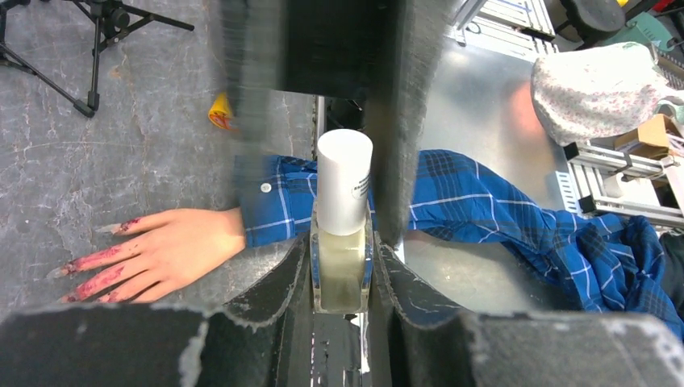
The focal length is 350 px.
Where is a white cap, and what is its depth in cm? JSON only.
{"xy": [345, 145], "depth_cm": 9.8}
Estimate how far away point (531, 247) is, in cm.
50.8
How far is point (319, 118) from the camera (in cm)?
52.9
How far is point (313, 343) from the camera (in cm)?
9.0
